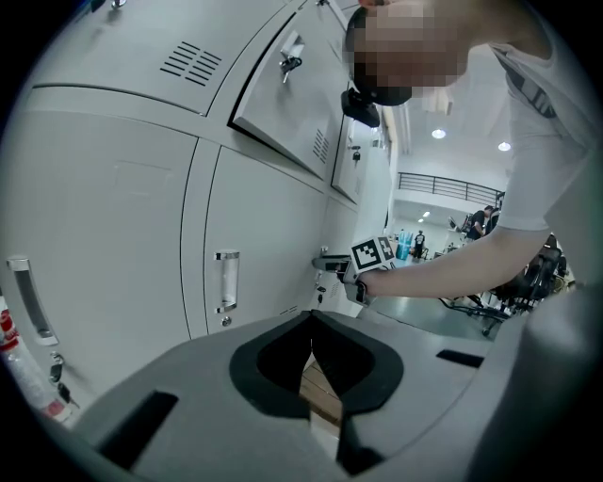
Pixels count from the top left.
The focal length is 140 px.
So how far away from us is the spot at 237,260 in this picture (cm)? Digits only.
22
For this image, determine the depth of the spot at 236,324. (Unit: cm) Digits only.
24
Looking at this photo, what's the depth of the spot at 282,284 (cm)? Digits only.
32
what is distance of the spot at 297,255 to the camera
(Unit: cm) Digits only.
33
